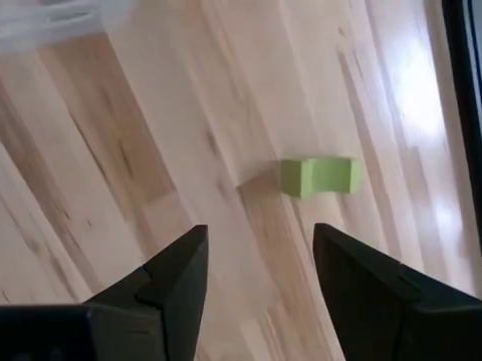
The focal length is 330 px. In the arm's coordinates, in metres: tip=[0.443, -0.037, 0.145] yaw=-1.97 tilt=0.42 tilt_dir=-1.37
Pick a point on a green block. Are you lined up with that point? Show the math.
Green block: pixel (318, 177)
Going straight down, the gripper lands at: (179, 181)
Offset right in the picture ≈ 0.121 m
Offset up in the picture ≈ -0.001 m
Picture right, in the arm's axes = (cos(yaw), sin(yaw)) = (cos(-1.97), sin(-1.97)) = (-0.389, -0.921)
Picture up, in the arm's axes = (-sin(yaw), cos(yaw)) = (0.921, -0.389)
Move = offset right * picture right + offset up * picture up = 0.121 * (-0.389, -0.921) + (-0.001) * (0.921, -0.389) = (-0.048, -0.111) m
New position = tip + move = (0.443, -0.037) + (-0.048, -0.111) = (0.395, -0.148) m
Distance to move = sqrt((-0.048)^2 + (-0.111)^2) = 0.121 m
Lined up (within 0.02 m)? 0.121 >= 0.02, so no
